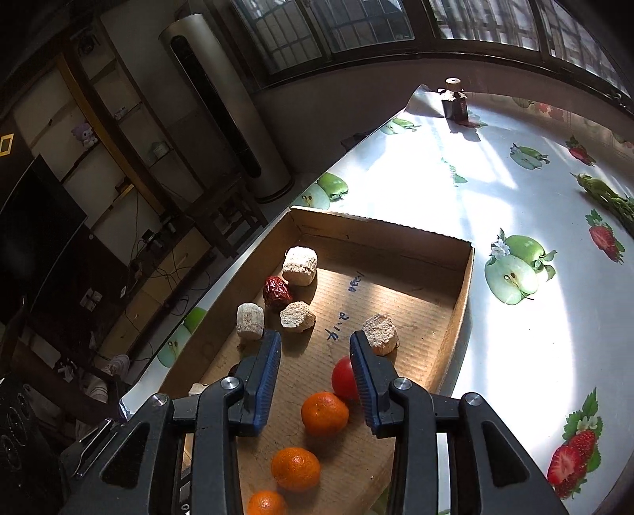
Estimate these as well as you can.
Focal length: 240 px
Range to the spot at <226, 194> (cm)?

131.9 cm

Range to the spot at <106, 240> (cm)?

136.9 cm

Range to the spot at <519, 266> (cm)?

17.2 cm

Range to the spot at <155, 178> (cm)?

142.5 cm

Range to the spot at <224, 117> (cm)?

136.5 cm

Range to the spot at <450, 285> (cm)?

19.1 cm

